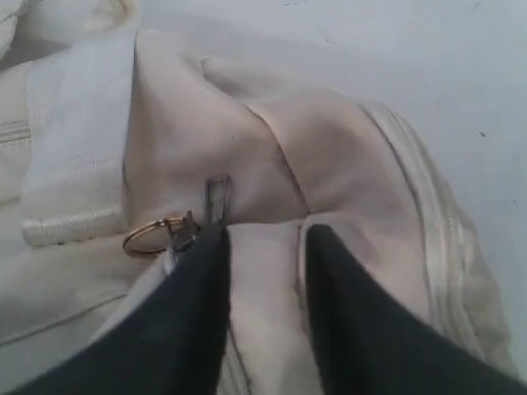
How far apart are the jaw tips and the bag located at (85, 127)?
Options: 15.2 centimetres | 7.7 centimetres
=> 15.2 centimetres
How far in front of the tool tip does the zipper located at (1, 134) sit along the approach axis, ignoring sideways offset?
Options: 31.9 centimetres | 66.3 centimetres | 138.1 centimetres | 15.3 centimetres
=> 15.3 centimetres
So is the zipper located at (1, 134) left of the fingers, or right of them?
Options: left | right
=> left
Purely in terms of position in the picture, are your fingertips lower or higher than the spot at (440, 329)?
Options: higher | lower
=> higher
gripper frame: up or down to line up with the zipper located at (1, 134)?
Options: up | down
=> down
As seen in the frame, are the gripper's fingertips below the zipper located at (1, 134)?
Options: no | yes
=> yes
